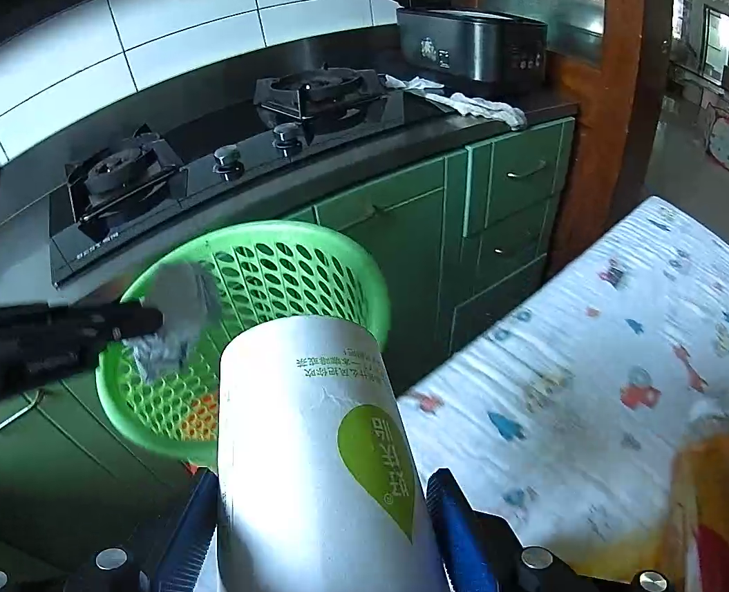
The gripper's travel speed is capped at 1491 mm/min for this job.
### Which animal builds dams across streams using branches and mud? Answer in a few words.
The beaver

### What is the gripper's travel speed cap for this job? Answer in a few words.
1491 mm/min

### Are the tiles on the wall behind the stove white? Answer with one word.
Yes

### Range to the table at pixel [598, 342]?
319 mm

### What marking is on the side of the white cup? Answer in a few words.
A green teardrop shape with writing

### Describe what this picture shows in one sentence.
A gripper holds a white cup in a kitchen with a gas stove, a green plastic basket and a table covered in printed cloth, while another arm holds a crumpled cloth over the basket.

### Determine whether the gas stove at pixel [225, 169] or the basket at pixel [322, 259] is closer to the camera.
the basket

